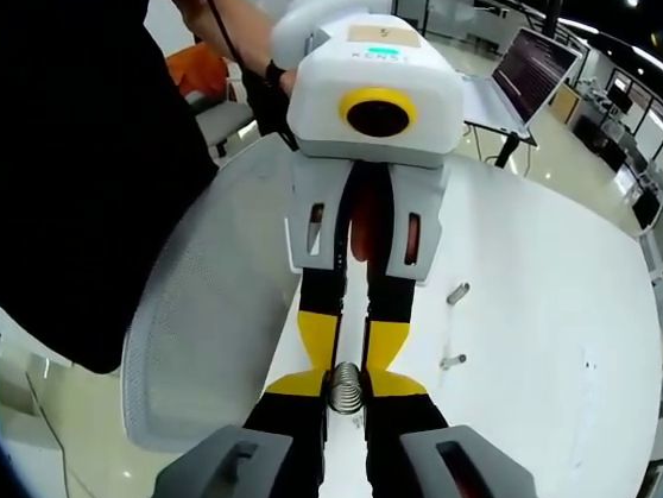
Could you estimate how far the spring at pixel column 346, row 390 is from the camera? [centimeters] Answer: 11 cm
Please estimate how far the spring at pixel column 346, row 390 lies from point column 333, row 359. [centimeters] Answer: 2 cm
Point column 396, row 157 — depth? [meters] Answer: 0.11 m
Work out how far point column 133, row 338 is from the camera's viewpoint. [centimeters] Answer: 18 cm
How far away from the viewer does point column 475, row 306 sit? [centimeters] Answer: 34 cm
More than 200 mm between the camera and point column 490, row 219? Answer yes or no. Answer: yes
